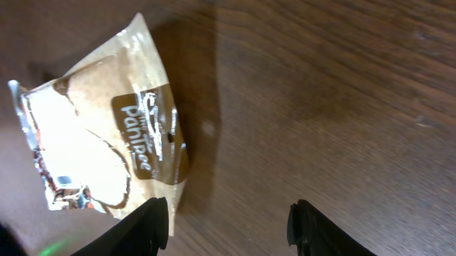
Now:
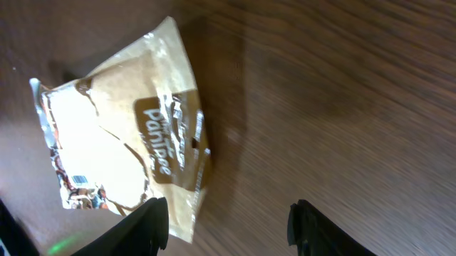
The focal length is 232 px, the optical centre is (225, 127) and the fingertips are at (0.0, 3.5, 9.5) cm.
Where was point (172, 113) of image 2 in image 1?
[148, 109]
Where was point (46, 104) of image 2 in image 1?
[26, 105]
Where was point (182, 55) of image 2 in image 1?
[153, 51]
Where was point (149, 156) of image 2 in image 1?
[129, 152]
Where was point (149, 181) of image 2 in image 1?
[131, 178]
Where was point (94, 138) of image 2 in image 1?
[75, 138]
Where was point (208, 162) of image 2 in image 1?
[185, 156]
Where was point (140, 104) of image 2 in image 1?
[117, 101]
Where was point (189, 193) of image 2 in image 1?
[169, 187]
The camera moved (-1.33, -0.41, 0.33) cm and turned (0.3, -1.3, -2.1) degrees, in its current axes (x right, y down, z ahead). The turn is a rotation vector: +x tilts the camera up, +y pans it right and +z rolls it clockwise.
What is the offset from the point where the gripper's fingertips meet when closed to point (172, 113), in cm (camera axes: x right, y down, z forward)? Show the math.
In image 1: (148, 109)
Lens distortion: small
With the camera's turn undone = (148, 109) rotated by (-0.3, 1.3, 2.1) degrees = (155, 108)
Parallax in x = 155 - 172 = -17 px
Pixels from centre = 155 - 225 = -70 px
Depth = (focal length * move right - pixels from centre * move ahead) / parallax = (232 * (-1.33) - (-70) * 0.33) / (-17) = (-308.56 - (-23.1)) / (-17) = -285.46 / (-17) = 16.8 cm
Right of the camera = (x - centre x) * depth / focal length = (172 - 225) * 16.8 / 232 = -3.8 cm
Down from the camera = (y - centre y) * depth / focal length = (113 - 127) * 16.8 / 232 = -1.0 cm
From the fingertips = (right, down, depth) - fingertips = (-3.8, -1.0, 16.8) - (0.0, 3.5, 9.5) = (-3.8, -4.5, 7.3) cm
Between the fingers? no
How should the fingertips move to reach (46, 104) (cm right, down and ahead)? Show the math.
In image 1: (26, 105)
Lens distortion: small
With the camera's turn undone = (26, 105) rotated by (-0.3, 1.3, 2.1) degrees = (36, 100)
Parallax in x = 36 - 46 = -10 px
Pixels from centre = 36 - 225 = -189 px
Depth = (focal length * move right - pixels from centre * move ahead) / parallax = (232 * (-1.33) - (-189) * 0.33) / (-10) = (-308.56 - (-62.37)) / (-10) = -246.19 / (-10) = 24.6 cm
Right of the camera ~ -19.2 cm
Down from the camera ~ -2.5 cm
From the fingertips = (right, down, depth) - fingertips = (-19.2, -2.5, 24.6) - (0.0, 3.5, 9.5) = (-19.2, -6.0, 15.1) cm
Between the fingers? no
